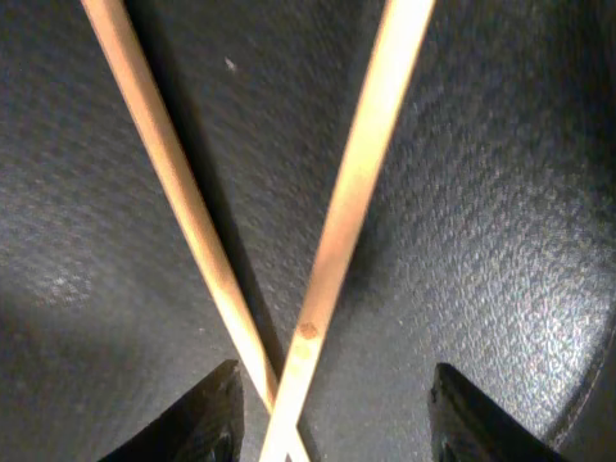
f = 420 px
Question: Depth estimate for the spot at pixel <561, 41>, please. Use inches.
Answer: 3.4

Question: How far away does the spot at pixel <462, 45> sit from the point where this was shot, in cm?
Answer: 9.1

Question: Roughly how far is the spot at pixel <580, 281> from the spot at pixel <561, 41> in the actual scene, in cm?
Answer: 5.9

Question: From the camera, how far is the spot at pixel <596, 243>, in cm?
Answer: 9.9

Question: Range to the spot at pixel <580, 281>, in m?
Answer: 0.103

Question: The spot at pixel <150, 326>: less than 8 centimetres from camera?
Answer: no

